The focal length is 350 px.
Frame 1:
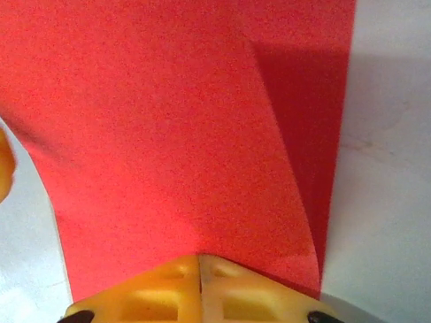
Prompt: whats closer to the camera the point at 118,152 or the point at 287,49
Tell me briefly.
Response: The point at 287,49, it seems.

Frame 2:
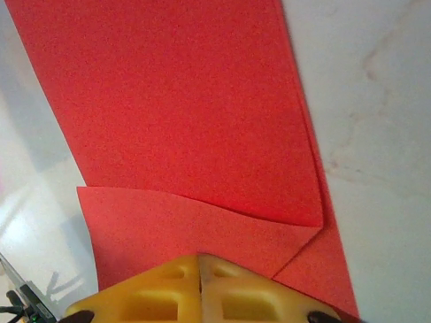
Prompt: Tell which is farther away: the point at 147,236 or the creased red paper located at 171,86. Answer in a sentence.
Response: The point at 147,236 is the more distant one.

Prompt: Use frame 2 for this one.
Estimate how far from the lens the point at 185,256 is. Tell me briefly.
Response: Looks like 3.5 inches.

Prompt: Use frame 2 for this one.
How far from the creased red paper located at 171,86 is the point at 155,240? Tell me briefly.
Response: Looks like 2.1 inches.

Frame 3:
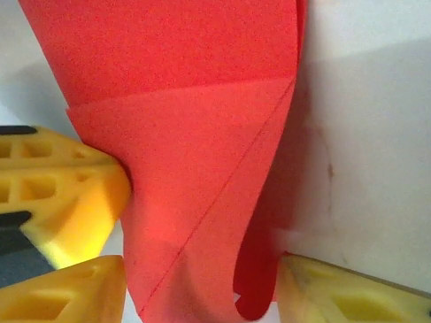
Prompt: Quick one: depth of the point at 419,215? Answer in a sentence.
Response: The point at 419,215 sits about 2.6 inches away.

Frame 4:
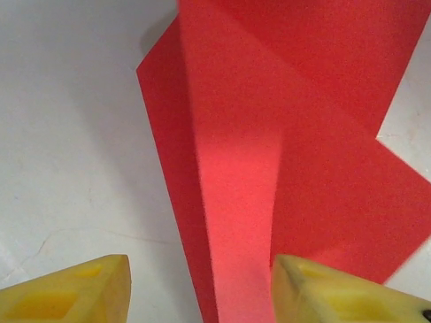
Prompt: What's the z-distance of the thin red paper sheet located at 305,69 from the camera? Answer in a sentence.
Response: Its depth is about 5.8 inches.

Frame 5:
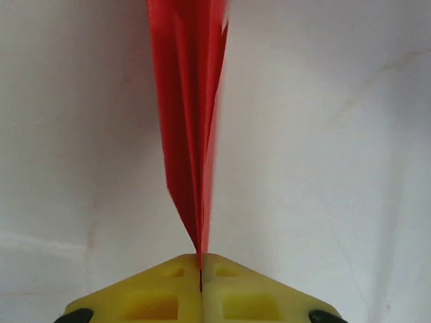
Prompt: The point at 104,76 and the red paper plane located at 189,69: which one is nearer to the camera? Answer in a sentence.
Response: The red paper plane located at 189,69 is the nearer one.

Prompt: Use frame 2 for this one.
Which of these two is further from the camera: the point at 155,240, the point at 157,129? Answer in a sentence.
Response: That would be the point at 155,240.

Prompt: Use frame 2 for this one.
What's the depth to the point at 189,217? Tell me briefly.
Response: Depth: 3.5 inches.

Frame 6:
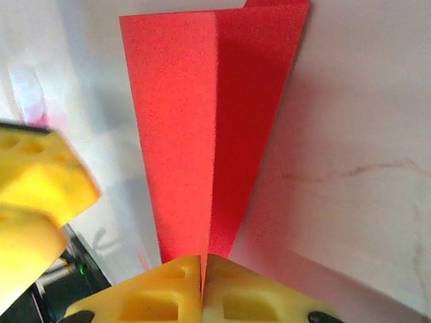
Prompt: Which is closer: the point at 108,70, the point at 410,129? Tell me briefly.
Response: The point at 410,129.

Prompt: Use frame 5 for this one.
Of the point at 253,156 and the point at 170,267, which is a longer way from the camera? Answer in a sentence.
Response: The point at 253,156 is the farther one.

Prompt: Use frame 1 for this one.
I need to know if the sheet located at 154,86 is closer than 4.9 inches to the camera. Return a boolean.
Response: True

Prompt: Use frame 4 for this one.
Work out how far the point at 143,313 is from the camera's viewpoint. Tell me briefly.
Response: Estimated at 4.7 inches.

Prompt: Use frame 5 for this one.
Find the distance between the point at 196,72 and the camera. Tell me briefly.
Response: 3.7 inches, roughly.

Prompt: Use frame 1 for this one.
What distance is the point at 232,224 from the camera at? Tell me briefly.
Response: About 3.3 inches from the camera.

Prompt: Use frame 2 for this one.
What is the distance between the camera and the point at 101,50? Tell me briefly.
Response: 3.3 inches, roughly.

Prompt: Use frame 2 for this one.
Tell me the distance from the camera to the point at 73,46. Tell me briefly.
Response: About 3.7 inches.

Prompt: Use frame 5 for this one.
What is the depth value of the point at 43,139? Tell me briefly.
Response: Roughly 5.5 inches from the viewpoint.

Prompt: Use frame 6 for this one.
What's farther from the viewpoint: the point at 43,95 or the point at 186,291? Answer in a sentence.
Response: The farther one is the point at 43,95.

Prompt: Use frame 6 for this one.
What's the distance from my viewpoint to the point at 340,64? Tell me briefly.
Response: Depth: 2.8 inches.

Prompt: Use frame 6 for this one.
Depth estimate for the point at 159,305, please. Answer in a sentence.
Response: I'd say 2.9 inches.

